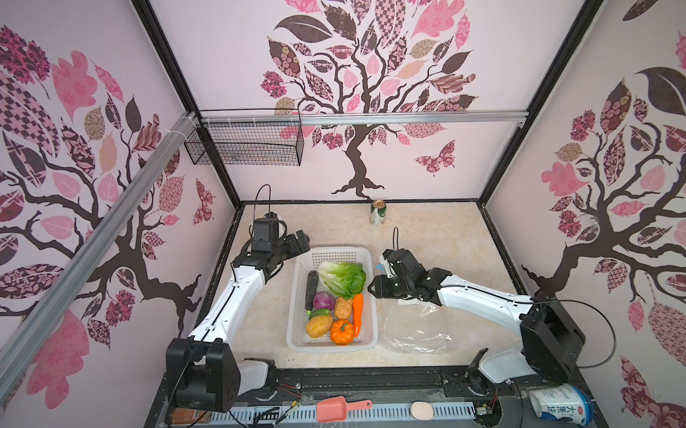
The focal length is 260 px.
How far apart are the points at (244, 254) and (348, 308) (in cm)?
40.9
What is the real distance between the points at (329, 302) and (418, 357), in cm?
32.5
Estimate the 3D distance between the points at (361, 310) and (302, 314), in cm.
19.9
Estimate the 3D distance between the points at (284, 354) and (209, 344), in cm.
46.1
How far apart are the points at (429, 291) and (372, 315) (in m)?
0.248
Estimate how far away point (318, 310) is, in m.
0.852
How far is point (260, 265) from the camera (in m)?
0.577
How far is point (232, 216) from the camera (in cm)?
125.2
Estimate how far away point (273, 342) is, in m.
0.853
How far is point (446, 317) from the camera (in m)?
0.893
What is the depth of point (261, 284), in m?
0.568
